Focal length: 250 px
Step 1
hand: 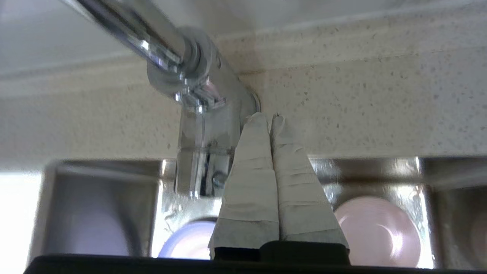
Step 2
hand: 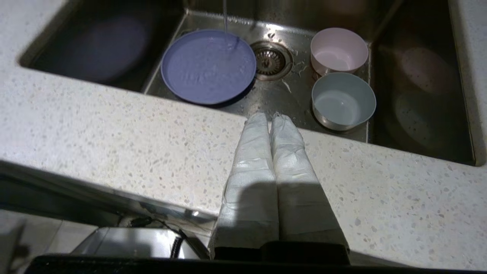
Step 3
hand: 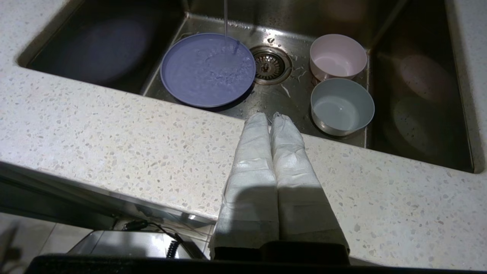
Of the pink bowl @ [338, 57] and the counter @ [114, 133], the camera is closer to the counter.
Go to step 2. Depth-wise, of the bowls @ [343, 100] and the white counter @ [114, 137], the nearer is the white counter.
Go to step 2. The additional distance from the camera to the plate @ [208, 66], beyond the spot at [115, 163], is 31.4 cm.
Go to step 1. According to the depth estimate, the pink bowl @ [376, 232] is 37.1 cm from the camera.
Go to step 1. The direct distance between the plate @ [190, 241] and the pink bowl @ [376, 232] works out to 31.4 cm.
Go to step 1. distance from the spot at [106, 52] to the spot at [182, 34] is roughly 16.5 cm
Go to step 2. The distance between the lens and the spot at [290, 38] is 60.3 cm.
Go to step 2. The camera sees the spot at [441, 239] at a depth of 19.8 cm.
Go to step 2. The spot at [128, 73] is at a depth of 48.9 cm.
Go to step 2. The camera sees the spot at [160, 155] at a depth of 23.3 cm.
